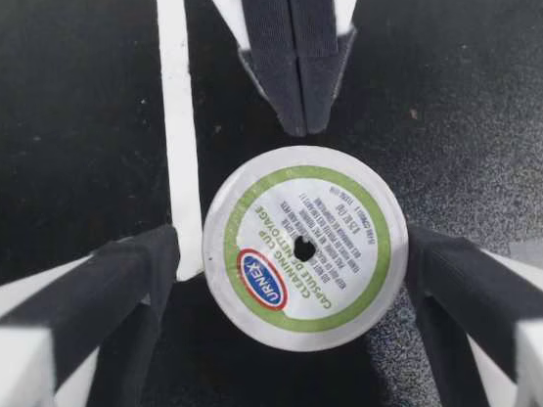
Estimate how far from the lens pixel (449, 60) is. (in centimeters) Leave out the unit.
19.8
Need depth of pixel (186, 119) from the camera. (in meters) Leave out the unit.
0.198
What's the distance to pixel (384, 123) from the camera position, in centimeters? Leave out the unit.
19.5
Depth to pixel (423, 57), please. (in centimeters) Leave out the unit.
19.8
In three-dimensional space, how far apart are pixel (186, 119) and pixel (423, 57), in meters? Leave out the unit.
0.078
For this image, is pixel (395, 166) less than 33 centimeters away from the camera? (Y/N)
Y
